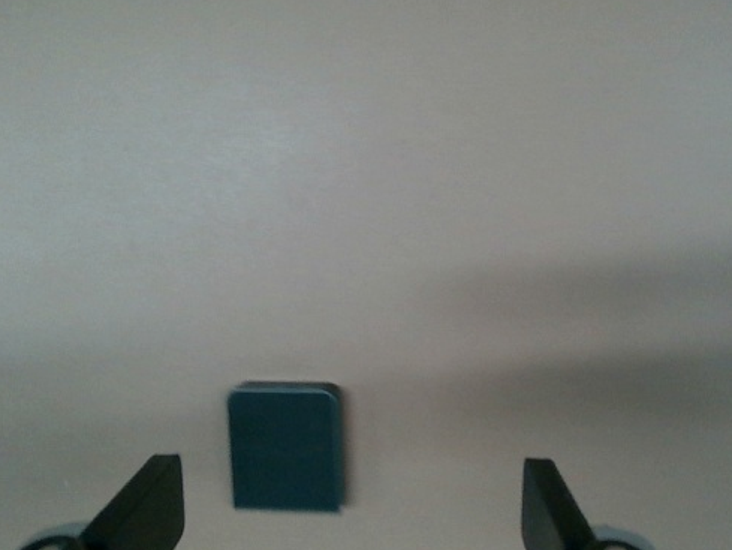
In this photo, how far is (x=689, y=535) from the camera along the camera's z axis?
1.167 feet

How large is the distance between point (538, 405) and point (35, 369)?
1.112 ft

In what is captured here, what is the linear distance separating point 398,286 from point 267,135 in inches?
4.97

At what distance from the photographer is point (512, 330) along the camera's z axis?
35.7 centimetres

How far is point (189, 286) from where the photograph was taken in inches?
15.18

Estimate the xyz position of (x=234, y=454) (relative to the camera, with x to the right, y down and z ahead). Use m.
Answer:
(-0.084, 0.116, 0.380)

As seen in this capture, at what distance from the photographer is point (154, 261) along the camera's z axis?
38.7 centimetres

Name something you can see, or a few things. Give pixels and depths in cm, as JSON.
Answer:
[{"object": "phone", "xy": [286, 447], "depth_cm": 37.4}]

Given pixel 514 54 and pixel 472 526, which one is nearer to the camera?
pixel 514 54

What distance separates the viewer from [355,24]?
1.147 ft

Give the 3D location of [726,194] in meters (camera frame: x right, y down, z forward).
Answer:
(0.214, -0.048, 0.329)

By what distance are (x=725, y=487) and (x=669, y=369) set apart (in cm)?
8.3

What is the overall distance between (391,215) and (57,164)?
224 mm

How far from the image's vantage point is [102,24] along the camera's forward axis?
37.3 centimetres

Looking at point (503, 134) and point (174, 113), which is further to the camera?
point (174, 113)

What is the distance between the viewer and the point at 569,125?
33.8 centimetres

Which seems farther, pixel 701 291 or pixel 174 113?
pixel 174 113

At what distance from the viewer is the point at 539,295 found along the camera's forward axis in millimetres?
353
